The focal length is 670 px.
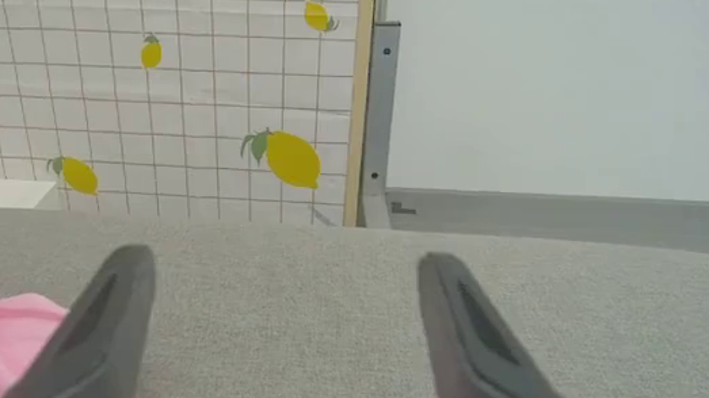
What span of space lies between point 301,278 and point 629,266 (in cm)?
22.6

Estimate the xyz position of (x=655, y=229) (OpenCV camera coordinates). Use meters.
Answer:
(0.524, 0.054, 1.249)

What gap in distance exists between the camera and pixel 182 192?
99.5 cm

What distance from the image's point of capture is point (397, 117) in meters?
1.128

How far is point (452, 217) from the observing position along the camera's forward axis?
1235 mm

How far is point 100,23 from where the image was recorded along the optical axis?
87.5 centimetres

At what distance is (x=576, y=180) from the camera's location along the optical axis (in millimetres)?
1195

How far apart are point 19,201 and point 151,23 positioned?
331mm

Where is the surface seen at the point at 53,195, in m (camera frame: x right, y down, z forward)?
(-0.460, -0.005, 0.969)

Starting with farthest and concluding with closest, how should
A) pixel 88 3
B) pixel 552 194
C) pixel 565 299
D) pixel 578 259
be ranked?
1. pixel 552 194
2. pixel 88 3
3. pixel 578 259
4. pixel 565 299

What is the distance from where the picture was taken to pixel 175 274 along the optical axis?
0.405 m

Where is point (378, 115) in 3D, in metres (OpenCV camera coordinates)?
(0.036, -0.129, 1.045)

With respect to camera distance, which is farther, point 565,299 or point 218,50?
point 218,50

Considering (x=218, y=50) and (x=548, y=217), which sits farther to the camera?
(x=548, y=217)

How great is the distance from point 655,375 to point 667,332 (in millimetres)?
48

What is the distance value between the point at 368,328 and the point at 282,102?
607 mm

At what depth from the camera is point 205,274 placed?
0.409 m

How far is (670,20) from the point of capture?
1.076m

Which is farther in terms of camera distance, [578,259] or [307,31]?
[307,31]

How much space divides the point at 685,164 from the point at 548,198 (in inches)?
8.71

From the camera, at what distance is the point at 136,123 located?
94.4cm

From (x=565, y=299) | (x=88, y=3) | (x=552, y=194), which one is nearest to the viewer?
(x=565, y=299)

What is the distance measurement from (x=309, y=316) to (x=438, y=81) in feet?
2.587
